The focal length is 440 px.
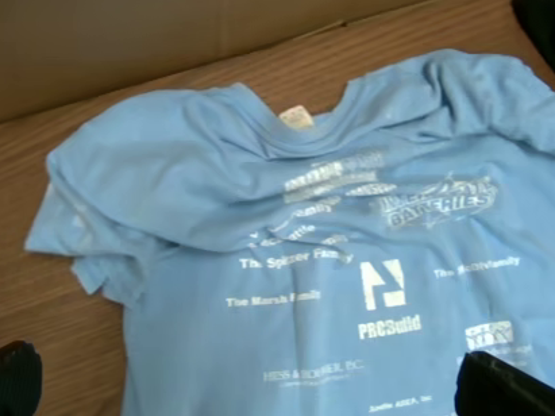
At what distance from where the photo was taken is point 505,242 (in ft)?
1.358

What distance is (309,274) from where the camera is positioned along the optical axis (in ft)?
1.255

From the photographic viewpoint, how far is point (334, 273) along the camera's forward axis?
1.265ft

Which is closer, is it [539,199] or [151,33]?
[151,33]

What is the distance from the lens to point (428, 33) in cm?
45.9

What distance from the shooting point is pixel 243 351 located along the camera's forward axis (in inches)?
14.16

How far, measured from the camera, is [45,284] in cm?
35.0

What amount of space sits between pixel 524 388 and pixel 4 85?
0.386 metres

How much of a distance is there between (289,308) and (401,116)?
0.649ft

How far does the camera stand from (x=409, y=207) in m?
0.409

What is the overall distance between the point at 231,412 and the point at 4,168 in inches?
11.17

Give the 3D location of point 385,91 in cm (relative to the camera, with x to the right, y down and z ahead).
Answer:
(10.0, -10.9, 41.5)

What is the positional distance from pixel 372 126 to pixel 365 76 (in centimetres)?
6.3

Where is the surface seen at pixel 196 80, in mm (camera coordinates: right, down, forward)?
(-77, -121, 412)

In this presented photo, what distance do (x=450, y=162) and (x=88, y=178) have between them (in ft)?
1.064

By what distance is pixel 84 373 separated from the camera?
1.111ft

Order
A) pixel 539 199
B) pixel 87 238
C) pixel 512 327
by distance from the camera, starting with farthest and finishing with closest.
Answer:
pixel 539 199 → pixel 512 327 → pixel 87 238

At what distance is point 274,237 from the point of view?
386mm

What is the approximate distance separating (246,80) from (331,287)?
0.208m

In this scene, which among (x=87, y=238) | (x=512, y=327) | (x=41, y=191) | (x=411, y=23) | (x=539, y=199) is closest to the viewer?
(x=87, y=238)

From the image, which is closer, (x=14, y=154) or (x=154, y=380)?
(x=154, y=380)

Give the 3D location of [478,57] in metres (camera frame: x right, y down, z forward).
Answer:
(0.189, -0.142, 0.424)

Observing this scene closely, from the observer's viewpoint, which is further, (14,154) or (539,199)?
(539,199)
